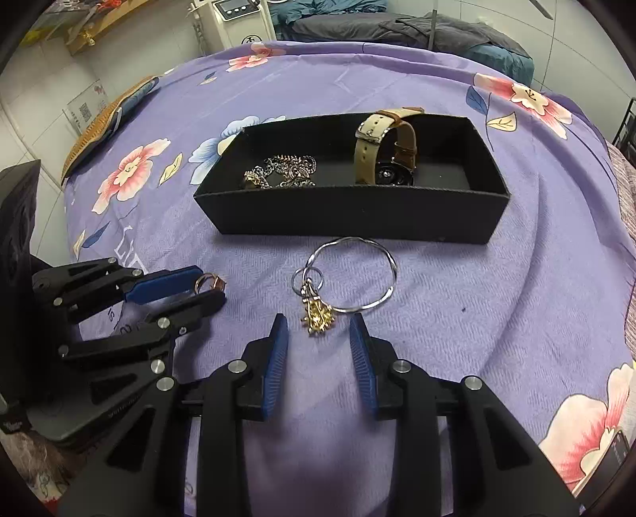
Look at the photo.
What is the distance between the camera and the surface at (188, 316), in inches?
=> 4.7 in.
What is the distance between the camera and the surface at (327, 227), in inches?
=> 5.9 in.
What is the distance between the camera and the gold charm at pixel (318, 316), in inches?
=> 5.0 in.
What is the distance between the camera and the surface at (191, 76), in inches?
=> 19.7 in.
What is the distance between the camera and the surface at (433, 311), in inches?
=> 4.6 in.
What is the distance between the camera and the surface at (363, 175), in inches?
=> 5.7 in.
